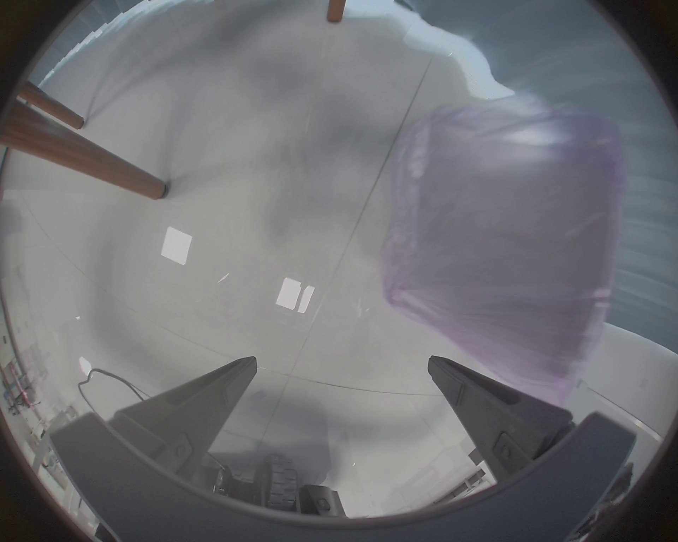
range to the point at x=249, y=343: 24.7 centimeters.
the point at x=310, y=348 depth estimate: 26.8 centimeters.
the point at x=285, y=180 distance from lens: 21.6 centimeters.
